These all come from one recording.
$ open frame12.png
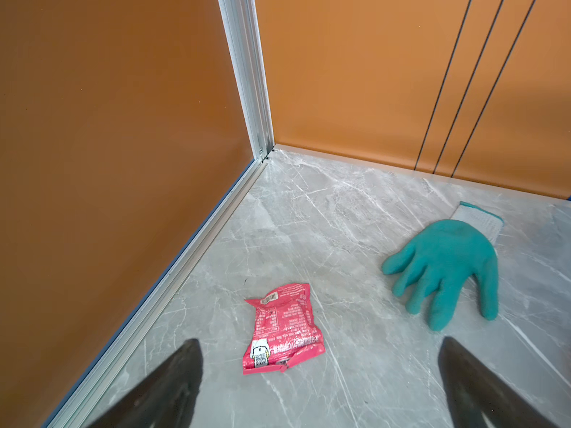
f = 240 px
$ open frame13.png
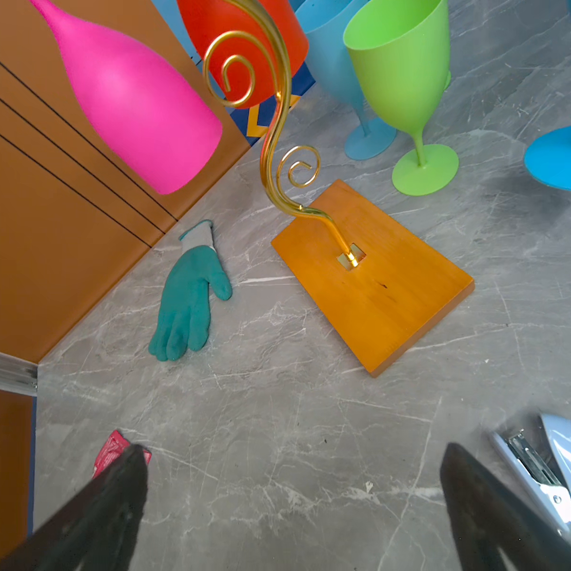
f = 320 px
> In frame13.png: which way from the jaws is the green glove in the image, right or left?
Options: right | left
left
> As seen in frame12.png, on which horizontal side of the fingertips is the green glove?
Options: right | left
right
